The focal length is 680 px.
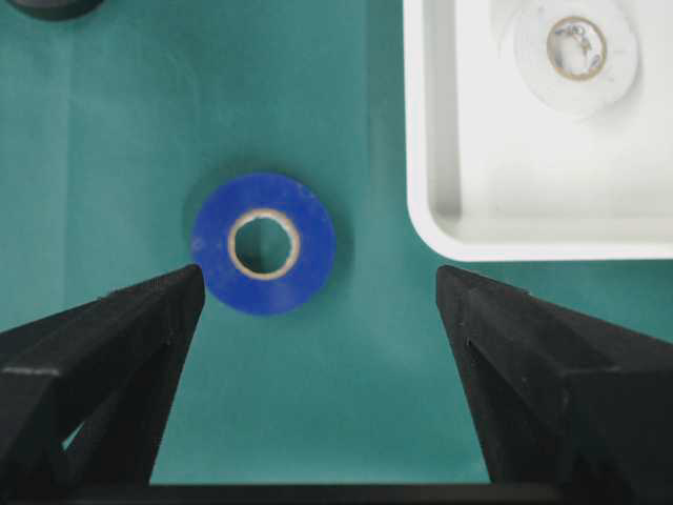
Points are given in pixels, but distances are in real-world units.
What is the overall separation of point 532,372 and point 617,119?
349 mm

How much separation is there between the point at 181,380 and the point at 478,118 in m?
0.221

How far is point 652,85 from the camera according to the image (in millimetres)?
410

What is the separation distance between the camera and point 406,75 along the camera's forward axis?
0.347 m

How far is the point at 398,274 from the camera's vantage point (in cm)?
37.8

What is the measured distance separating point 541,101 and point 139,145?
0.220m

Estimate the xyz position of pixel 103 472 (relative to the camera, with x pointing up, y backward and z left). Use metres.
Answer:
(-0.035, -0.115, 0.039)

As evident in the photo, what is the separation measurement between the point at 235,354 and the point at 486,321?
25.7cm

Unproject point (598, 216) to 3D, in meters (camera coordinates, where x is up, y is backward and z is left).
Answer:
(0.028, -0.400, -0.157)

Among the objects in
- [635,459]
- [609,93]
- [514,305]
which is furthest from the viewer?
[609,93]

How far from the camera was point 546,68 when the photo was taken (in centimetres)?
38.0

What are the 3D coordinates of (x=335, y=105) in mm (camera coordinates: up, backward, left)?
(87, -378, -2)

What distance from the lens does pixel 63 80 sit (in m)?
0.356

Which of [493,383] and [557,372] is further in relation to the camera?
[493,383]

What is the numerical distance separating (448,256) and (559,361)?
25.2cm

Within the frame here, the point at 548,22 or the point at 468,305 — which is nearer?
the point at 468,305

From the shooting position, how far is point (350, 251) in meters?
0.375

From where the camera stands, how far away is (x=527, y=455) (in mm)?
118

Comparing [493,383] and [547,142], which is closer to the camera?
[493,383]

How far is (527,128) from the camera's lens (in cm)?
39.6

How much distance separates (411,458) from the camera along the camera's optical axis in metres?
0.374

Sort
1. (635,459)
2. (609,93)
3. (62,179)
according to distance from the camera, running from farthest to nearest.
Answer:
(609,93) → (62,179) → (635,459)

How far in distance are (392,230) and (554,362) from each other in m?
0.287
